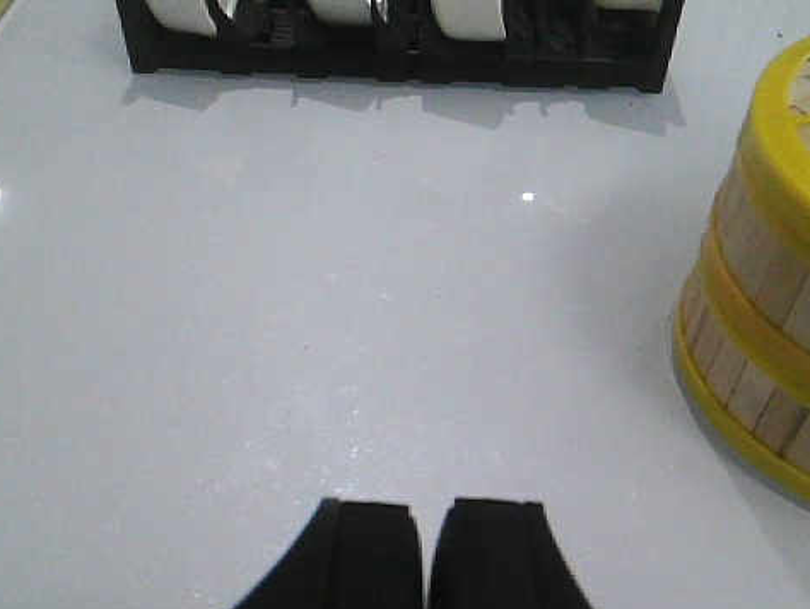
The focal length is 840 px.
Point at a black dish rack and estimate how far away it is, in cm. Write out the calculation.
Location: (581, 43)
Endpoints: (127, 46), (672, 46)
Span in the image = 672 - 127 = 545 px
True span ≈ 40.0 cm
Distance = focal length * true span / span in the image = 840 * 40.0 / 545 = 61.7 cm
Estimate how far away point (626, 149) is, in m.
0.590
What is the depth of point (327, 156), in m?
0.575
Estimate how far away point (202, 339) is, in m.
0.453
